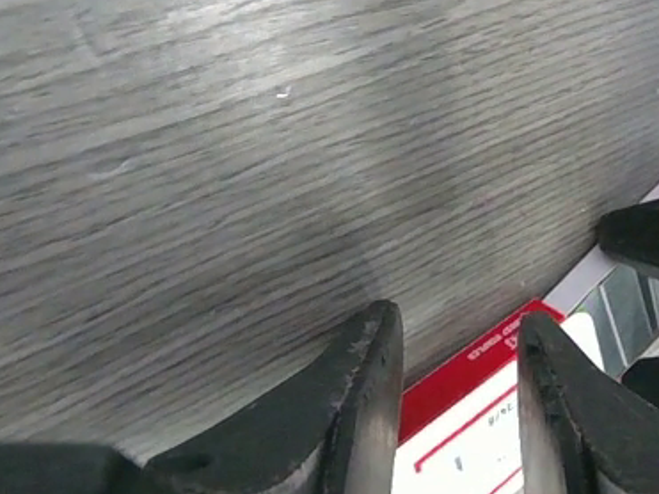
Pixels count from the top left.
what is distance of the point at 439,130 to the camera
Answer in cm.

14.2cm

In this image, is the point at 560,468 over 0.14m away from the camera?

no

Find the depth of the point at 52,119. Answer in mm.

105mm

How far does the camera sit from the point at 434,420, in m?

0.154m

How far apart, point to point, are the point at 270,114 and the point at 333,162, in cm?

1.5cm

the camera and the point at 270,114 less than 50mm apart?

no

